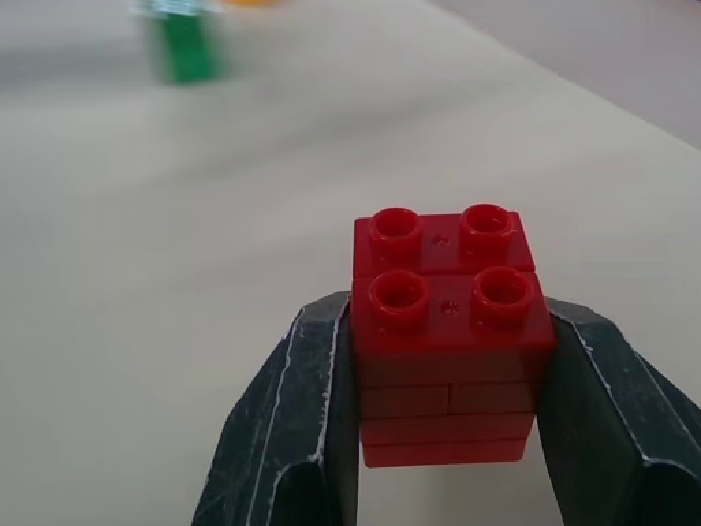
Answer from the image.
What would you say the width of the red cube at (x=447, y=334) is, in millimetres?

That'd be about 29 millimetres.

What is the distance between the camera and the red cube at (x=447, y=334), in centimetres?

I'd estimate 7.9 centimetres.

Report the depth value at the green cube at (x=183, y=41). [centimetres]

The green cube at (x=183, y=41) sits about 27.2 centimetres away.

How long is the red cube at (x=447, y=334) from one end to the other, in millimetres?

45 millimetres or so.

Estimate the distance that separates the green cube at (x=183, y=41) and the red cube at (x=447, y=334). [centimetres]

Best guess: 25.6 centimetres.

